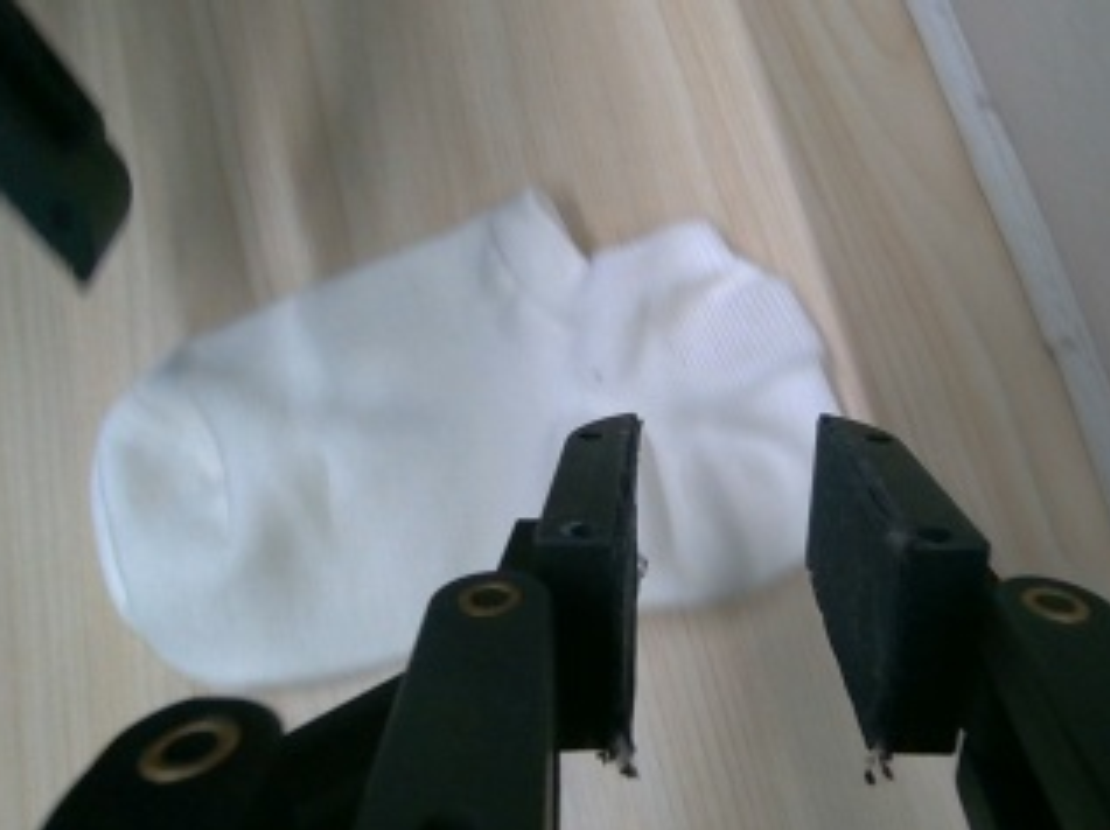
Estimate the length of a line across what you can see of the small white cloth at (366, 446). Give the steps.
Actual size ≈ 15.7 cm
Edges: (92, 501), (821, 357)
Apparent size = √((821 − 92)² + (501 − 357)²) = 743 px
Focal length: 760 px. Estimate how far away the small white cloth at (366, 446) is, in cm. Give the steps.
Depth = focal length × actual size ÷ apparent size = 760 × 15.7 ÷ 743 = 16.1 cm
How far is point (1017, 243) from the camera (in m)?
0.157
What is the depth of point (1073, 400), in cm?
15.1
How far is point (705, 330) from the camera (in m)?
0.158
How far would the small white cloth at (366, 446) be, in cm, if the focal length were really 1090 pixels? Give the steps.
Depth = focal length × actual size ÷ apparent size = 1090 × 15.7 ÷ 743 = 23.0 cm
